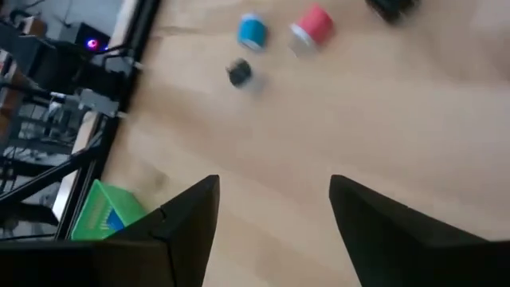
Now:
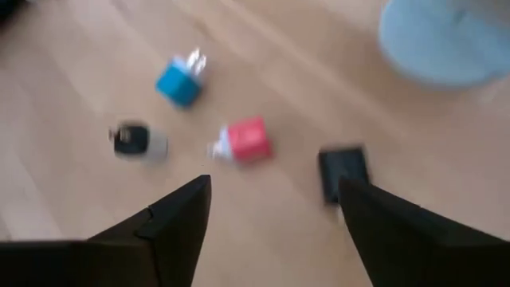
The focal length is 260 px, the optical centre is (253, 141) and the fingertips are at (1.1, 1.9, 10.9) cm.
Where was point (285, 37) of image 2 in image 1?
out of view
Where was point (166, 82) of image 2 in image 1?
[244, 31]
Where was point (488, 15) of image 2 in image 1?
out of view
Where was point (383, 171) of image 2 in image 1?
out of view
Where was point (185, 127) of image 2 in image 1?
[268, 57]
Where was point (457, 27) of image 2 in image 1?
out of view
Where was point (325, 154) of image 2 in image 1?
out of view
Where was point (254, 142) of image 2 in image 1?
[319, 18]
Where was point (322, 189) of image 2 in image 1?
[382, 16]
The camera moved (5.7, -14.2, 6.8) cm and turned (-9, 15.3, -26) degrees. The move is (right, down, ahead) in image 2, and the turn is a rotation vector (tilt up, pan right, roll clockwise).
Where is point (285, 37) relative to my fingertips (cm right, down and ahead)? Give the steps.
Same point in image 1: out of view, so can't triangulate
Depth by eye ~ 24.4 cm
Right of the camera = (x - centre x) * depth / focal length = (285 - 253) * 24.4 / 260 = 3.0 cm
Down from the camera = (y - centre y) * depth / focal length = (37 - 141) * 24.4 / 260 = -9.8 cm
Offset = (right, down, depth) - fingertips = (3.0, -9.8, 24.4) - (1.1, 1.9, 10.9) = (1.9, -11.7, 13.5) cm
Between the fingers? no
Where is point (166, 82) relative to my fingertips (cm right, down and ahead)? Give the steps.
Same point in image 1: (244, 31)
Lens distortion: small
Without the rotation = (244, 31) rotated by (9, -15.3, 26) degrees = (236, -31)
Shift in y = -31 - 82 = -113 px
Pixels from centre = -31 - 141 = -172 px
Depth = (focal length * move down - pixels from centre * move ahead) / shift = (260 * (-14.2) - (-172) * 6.8) / (-113) = (-3692 - (-1169.6)) / (-113) = -2522.4 / (-113) = 22.3 cm
Right of the camera = (x - centre x) * depth / focal length = (166 - 253) * 22.3 / 260 = -7.5 cm
Down from the camera = (y - centre y) * depth / focal length = (82 - 141) * 22.3 / 260 = -5.1 cm
Offset = (right, down, depth) - fingertips = (-7.5, -5.1, 22.3) - (1.1, 1.9, 10.9) = (-8.6, -7.0, 11.4) cm
Between the fingers? no
